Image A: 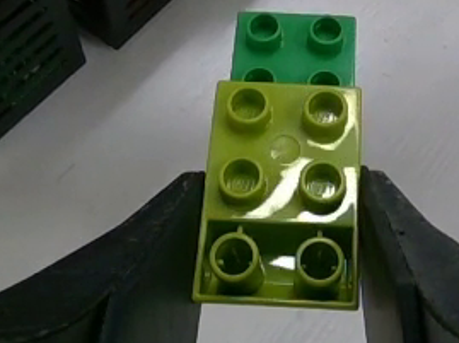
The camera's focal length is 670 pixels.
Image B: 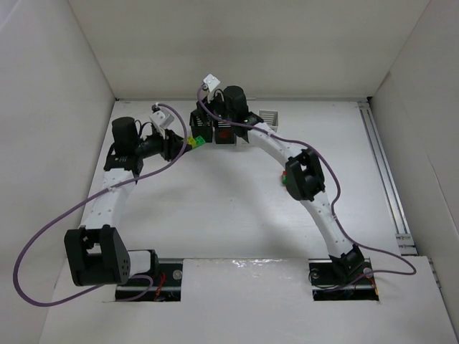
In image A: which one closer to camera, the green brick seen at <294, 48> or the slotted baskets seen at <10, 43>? The green brick
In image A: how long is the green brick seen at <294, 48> 2.7 cm
